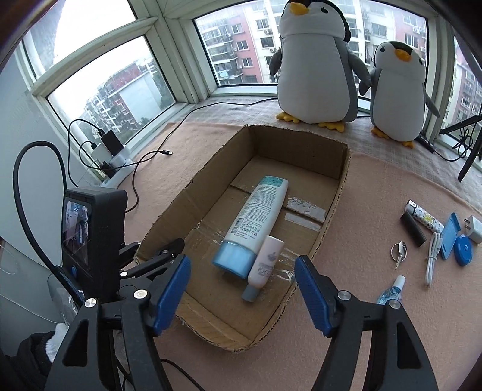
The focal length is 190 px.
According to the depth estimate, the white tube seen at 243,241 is 198 mm from the camera.
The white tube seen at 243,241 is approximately 43 mm in width.
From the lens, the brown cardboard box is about 256 mm away.
